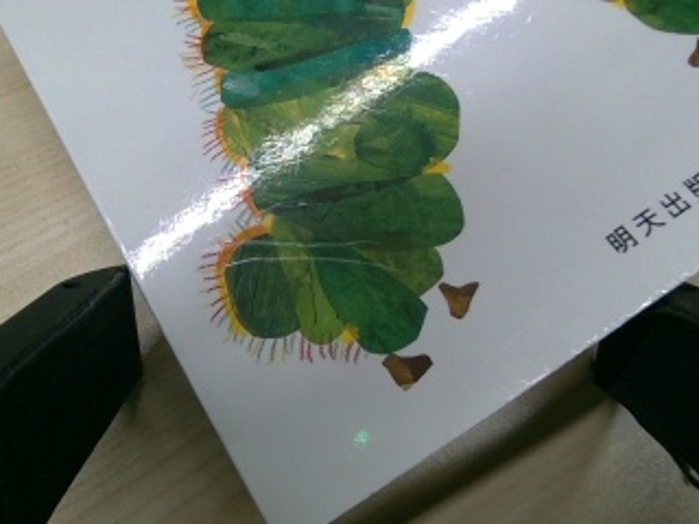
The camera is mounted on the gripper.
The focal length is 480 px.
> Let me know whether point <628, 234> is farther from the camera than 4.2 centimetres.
yes
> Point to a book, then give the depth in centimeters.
<477, 219>, 7.6 centimetres
